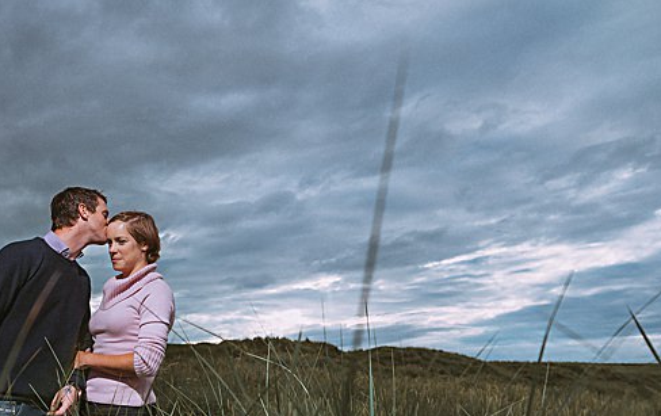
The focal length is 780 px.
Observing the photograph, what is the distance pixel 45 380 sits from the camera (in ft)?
10.2

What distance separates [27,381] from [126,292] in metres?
0.58

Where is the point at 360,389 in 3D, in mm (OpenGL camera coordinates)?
(83, -545, -2350)

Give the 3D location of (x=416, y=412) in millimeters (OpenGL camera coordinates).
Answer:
(222, -552, -2132)

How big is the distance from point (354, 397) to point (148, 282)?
59.0 inches

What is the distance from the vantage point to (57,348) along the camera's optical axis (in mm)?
3276

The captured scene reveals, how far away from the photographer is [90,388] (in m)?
3.31

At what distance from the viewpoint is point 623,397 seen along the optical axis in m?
2.95

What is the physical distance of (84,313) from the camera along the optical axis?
349 cm

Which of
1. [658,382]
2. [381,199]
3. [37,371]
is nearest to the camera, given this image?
[381,199]

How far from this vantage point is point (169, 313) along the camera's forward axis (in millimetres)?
3345

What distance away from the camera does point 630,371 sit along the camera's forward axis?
1996 millimetres

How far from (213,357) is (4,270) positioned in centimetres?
110

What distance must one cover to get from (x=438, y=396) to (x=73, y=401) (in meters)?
2.08

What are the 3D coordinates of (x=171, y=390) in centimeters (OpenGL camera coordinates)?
(-115, -133, -550)

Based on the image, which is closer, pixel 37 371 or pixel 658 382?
pixel 658 382

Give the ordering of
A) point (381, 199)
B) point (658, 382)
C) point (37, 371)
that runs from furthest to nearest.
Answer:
point (37, 371) > point (658, 382) > point (381, 199)

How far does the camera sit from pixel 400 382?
3101 millimetres

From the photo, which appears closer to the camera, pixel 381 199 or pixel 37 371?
pixel 381 199

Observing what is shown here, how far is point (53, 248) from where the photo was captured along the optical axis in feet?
10.9

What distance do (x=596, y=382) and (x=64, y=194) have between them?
258 centimetres

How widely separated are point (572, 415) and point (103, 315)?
1.95m
